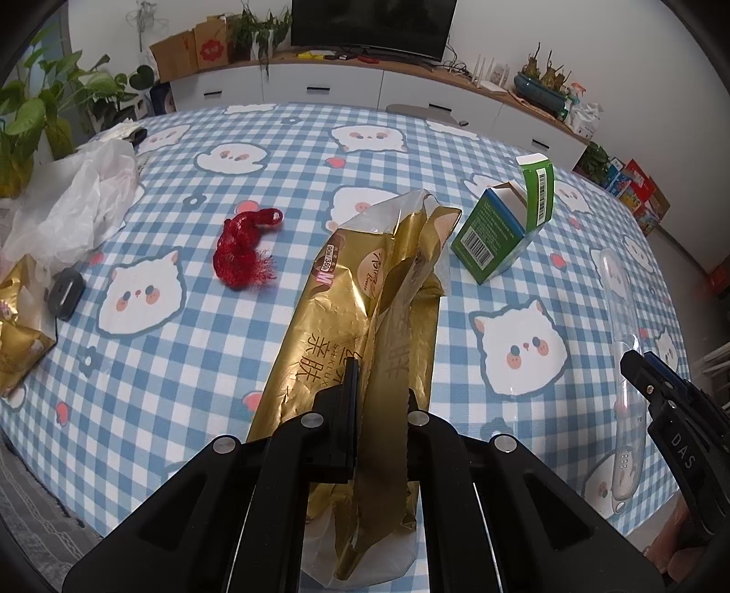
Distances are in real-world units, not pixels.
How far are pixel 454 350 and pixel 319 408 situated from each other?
0.471 ft

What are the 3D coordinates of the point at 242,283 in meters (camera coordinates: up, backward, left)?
(0.012, -0.200, 0.092)

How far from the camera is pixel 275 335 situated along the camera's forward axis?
19.3 cm

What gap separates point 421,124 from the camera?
0.379 meters

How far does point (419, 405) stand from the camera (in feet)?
0.407

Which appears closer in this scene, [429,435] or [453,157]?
[429,435]

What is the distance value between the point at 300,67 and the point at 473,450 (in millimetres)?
1413

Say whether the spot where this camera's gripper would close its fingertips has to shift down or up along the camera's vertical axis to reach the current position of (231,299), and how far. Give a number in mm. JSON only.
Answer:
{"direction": "up", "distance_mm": 35}

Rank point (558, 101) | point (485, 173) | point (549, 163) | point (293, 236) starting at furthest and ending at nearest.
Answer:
point (558, 101)
point (485, 173)
point (293, 236)
point (549, 163)

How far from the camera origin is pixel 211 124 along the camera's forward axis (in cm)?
33.6

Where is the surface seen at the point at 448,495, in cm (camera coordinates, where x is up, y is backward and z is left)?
(-4.3, -4.9, -1.9)

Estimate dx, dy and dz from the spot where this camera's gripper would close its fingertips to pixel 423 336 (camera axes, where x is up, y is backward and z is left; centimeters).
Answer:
(1.6, -1.1, -3.2)

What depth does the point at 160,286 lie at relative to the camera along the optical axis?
0.198 metres

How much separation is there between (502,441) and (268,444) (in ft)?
0.216

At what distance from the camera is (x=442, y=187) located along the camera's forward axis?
296mm

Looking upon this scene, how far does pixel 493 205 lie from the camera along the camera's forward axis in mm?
184

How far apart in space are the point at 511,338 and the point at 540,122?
4.623 ft

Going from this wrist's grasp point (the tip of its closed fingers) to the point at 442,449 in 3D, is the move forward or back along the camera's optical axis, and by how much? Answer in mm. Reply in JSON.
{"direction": "back", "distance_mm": 66}

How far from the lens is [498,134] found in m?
1.110

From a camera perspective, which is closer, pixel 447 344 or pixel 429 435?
pixel 429 435

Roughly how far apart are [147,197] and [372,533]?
0.376 meters

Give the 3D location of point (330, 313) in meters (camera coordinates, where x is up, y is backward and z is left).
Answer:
(-0.006, -0.123, 0.014)

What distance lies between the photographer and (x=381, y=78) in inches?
37.80

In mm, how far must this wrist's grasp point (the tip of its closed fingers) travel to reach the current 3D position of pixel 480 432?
113

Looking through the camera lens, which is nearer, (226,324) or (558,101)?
(226,324)

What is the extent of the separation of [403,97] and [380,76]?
151 millimetres

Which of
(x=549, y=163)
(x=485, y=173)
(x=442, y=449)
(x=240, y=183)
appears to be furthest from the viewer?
(x=485, y=173)
